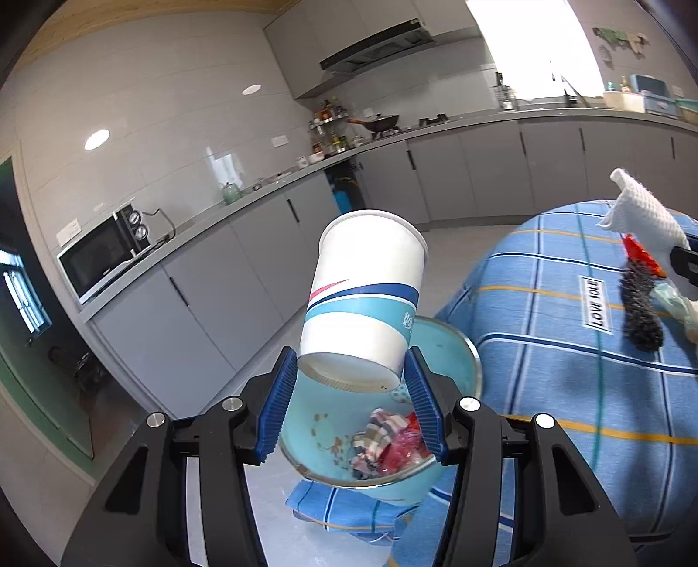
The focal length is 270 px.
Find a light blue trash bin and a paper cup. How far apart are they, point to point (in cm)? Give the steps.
Light blue trash bin: pixel (323, 416), depth ≈ 34.5 cm
Paper cup: pixel (362, 305), depth ≈ 11.9 cm
Offset across the image ≈ 17.7 cm
Depth offset = 34.5 - 11.9 = 22.6 cm
Distance = sqrt(offset across the image^2 + depth offset^2) = sqrt(17.7^2 + 22.6^2) = 28.7 cm
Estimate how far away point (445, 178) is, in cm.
171.5
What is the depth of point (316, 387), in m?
0.341
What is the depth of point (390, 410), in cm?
41.2
